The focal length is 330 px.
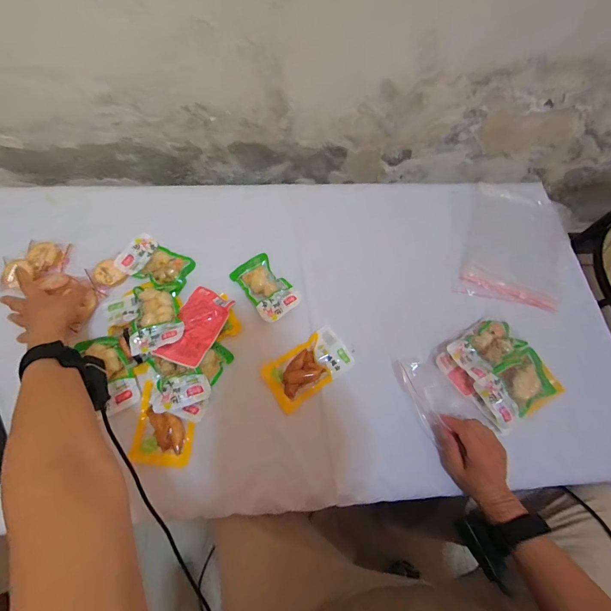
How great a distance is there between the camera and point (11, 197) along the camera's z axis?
636 millimetres

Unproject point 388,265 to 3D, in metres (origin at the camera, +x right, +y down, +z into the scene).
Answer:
(0.149, -0.072, 0.593)

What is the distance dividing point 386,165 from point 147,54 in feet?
1.861

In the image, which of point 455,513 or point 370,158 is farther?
point 370,158

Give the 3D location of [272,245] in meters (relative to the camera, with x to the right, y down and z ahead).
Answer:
(-0.061, -0.112, 0.618)

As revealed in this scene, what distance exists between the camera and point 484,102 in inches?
28.19

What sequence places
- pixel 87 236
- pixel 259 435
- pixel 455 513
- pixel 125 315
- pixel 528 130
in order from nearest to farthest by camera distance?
pixel 259 435 → pixel 125 315 → pixel 87 236 → pixel 455 513 → pixel 528 130

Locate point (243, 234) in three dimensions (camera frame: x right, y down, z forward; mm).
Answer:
(-118, -136, 629)

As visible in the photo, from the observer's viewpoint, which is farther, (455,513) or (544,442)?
(455,513)

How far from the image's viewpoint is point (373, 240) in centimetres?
60.2

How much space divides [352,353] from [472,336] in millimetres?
203

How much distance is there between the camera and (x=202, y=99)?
0.677m

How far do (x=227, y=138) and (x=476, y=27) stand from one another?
53.0cm

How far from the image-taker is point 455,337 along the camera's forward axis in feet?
1.858

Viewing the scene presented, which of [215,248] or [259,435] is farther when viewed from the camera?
[215,248]

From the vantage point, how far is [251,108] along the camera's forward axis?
70.0 cm

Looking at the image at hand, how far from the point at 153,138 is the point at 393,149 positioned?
22.31 inches

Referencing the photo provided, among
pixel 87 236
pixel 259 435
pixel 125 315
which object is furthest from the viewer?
pixel 87 236

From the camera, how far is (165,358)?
0.482 metres

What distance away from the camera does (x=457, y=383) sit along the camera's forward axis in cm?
53.7

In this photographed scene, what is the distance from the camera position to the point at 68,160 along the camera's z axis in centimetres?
79.5

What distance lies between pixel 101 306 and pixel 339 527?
0.726 meters

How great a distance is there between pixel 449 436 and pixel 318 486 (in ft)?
0.653
